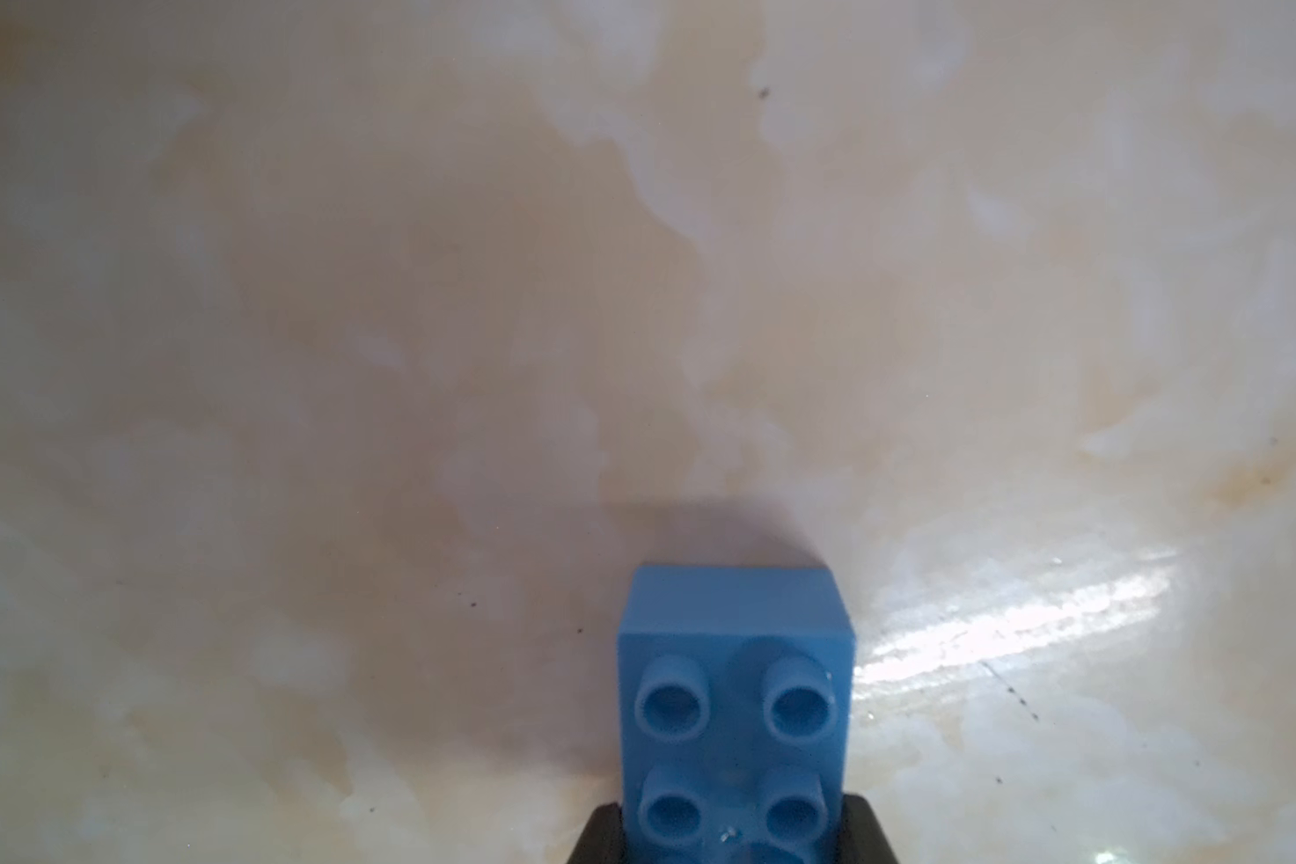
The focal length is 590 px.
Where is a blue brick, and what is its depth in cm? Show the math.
Position in the image: (737, 647)
Opposite edges: (623, 791), (841, 791)
Span in the image = 841 - 623 = 218 px
Real span ≈ 3.0 cm
Depth = focal length · real span / span in the image = 590 · 3.0 / 218 = 8.1 cm
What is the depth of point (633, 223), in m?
0.079
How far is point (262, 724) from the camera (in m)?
0.103
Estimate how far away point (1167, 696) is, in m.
0.100
